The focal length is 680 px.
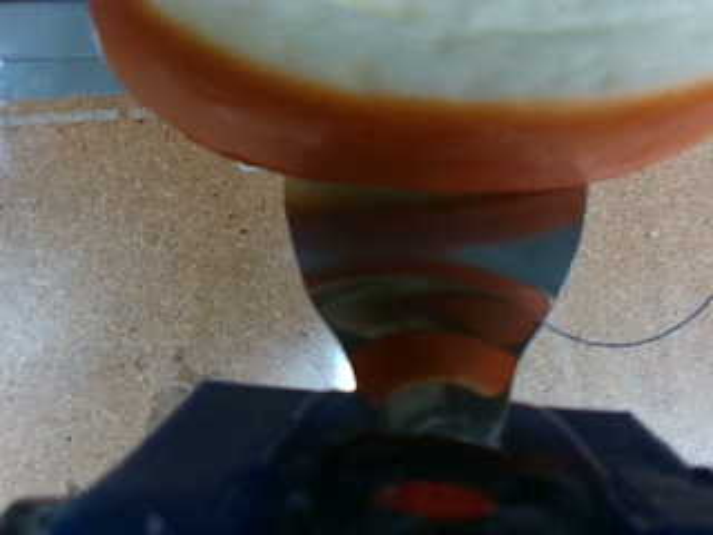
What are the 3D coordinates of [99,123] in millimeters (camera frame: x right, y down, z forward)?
(-93, -49, 237)

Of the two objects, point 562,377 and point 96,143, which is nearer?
point 96,143

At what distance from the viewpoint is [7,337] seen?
0.760ft

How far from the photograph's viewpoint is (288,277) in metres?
0.25

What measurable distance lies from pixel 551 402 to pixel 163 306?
15.2 cm

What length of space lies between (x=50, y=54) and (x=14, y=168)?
7.7cm

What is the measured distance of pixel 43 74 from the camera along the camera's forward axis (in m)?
0.17

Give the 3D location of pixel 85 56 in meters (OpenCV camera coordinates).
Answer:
(-0.071, -0.052, 0.172)

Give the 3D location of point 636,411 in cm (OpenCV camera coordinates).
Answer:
(10.8, 5.8, 27.7)

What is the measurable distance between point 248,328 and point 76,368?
5.9cm

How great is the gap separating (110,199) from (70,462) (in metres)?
0.09

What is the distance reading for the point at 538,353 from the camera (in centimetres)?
26.9

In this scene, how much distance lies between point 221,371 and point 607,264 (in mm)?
156

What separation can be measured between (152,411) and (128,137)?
0.317 feet

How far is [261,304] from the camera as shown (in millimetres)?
248

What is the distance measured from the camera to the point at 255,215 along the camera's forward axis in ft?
0.81

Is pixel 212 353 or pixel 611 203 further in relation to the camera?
pixel 611 203

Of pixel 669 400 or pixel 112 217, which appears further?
pixel 669 400

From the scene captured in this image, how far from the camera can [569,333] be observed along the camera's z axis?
27.1cm

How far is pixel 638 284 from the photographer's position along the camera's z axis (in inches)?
10.91

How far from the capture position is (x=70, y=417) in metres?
0.23
